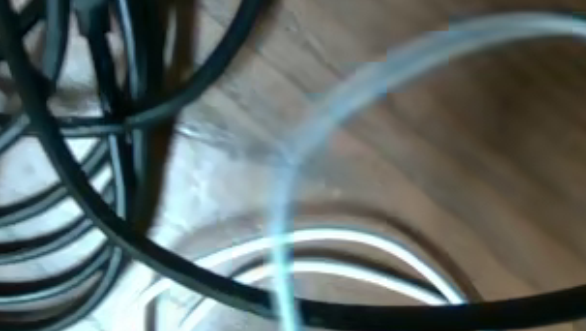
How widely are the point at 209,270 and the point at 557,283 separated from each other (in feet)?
0.281

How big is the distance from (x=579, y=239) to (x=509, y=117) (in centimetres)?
3.5

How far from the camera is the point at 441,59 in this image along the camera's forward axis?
14.2 cm

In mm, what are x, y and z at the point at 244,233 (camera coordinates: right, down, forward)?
(-12, 17, 157)

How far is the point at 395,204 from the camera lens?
0.151 metres

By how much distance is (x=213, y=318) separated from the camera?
165mm

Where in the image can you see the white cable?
(499, 31)

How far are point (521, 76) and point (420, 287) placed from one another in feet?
0.186

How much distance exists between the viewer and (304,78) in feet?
0.479

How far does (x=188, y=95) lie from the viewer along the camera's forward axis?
0.466ft

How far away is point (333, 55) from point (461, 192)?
44mm

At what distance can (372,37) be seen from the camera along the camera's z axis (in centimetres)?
14.2

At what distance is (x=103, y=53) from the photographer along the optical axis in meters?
0.138

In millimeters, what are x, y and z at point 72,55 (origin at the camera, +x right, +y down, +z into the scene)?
(-52, -26, 151)

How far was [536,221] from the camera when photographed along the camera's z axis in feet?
0.487
